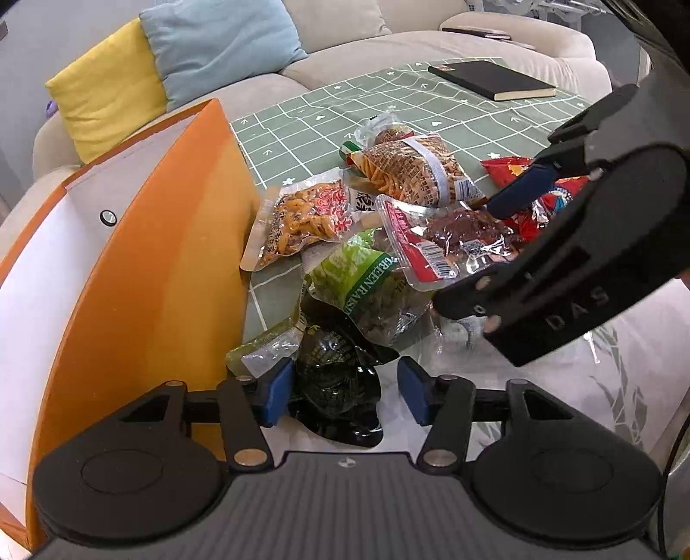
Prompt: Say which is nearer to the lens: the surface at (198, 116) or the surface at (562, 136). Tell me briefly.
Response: The surface at (562, 136) is nearer.

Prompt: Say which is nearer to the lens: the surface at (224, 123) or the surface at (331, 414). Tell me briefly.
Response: The surface at (331, 414) is nearer.

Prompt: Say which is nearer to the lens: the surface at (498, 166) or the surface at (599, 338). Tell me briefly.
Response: The surface at (599, 338) is nearer.

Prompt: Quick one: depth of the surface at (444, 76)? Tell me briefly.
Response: The depth is 46.7 centimeters.

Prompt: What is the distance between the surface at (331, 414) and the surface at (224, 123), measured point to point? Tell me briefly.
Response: About 23.3 centimeters apart.

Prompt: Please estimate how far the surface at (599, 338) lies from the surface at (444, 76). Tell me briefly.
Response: Somewhere around 52.0 centimeters.

